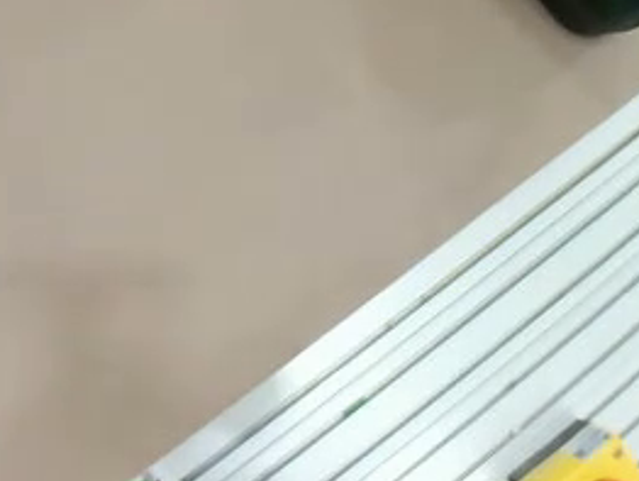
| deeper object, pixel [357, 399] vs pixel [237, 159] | pixel [357, 399] |
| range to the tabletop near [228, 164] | 0.449 metres |
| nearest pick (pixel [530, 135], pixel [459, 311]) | pixel [530, 135] |
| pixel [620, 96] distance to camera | 0.491 metres |
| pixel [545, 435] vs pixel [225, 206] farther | pixel [545, 435] |
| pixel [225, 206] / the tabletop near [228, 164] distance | 0.021 metres |
